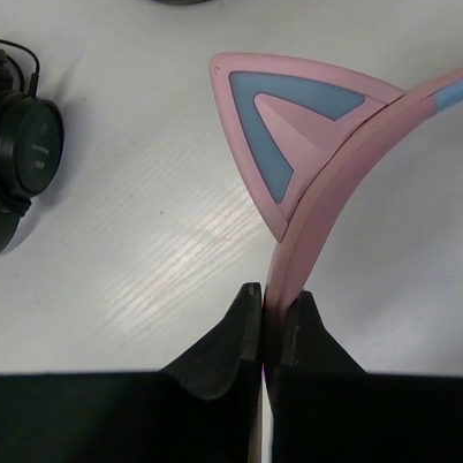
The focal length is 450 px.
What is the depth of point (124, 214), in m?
0.337
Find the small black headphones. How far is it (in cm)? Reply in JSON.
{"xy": [10, 157], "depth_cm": 27.1}
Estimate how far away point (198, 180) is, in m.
0.335
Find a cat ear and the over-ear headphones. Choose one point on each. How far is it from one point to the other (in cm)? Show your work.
Cat ear: pixel (289, 111), depth: about 12.2 cm
Over-ear headphones: pixel (310, 127), depth: about 12.3 cm
Gap in the image plane: about 0.7 cm
Depth gap = 12.3 - 12.2 = 0.1 cm
Total distance = sqrt(gap in the image plane^2 + depth gap^2) = sqrt(0.7^2 + 0.1^2) = 0.7 cm
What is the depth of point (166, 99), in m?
0.327
